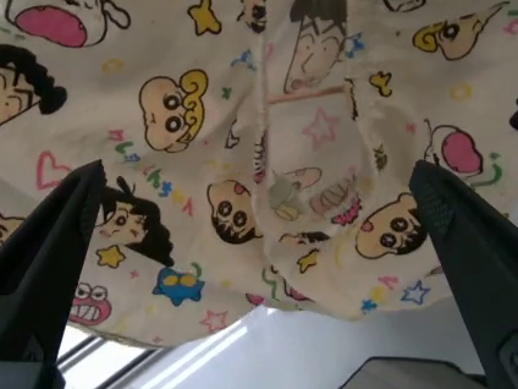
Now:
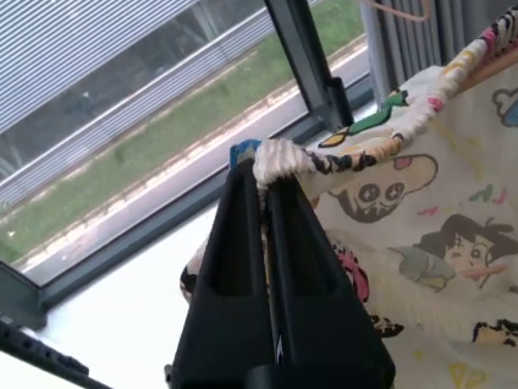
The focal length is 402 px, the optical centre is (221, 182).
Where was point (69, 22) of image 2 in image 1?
out of view
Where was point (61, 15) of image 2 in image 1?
out of view
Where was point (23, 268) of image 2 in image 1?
out of view
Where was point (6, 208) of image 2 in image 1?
out of view
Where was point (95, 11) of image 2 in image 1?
out of view
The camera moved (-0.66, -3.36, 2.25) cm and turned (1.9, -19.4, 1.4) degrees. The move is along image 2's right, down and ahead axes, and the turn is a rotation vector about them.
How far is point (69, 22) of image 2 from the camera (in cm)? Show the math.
Match in image 1: out of view, so can't triangulate
Estimated depth ≈ 102.8 cm
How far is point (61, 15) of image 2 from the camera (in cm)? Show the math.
Match in image 1: out of view, so can't triangulate
Estimated depth ≈ 101.5 cm
